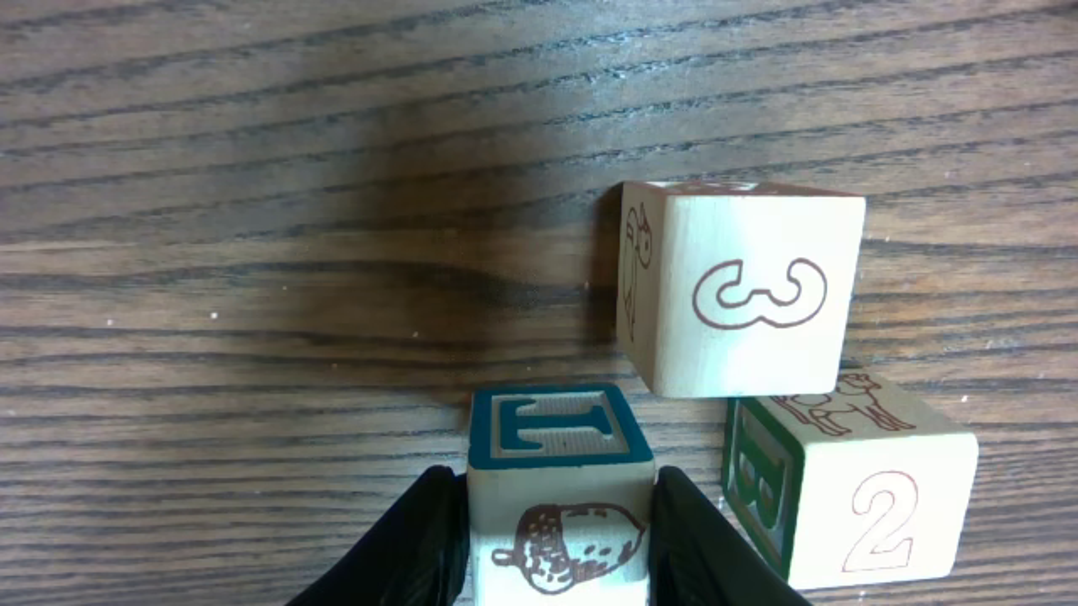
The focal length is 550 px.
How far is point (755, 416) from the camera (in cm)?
10.6
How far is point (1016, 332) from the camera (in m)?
0.120
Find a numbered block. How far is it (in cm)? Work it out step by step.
Pixel: (560, 453)
Endpoints: (469, 497), (651, 493)
Size in the image = √((651 − 469)² + (497 − 493)²) = 182 px
Physical size ≈ 2.8 cm
Depth = focal length × physical size / size in the image = 550 × 2.8 / 182 = 8.5 cm
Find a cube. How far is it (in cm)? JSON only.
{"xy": [848, 463], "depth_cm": 8.9}
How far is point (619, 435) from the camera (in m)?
0.093
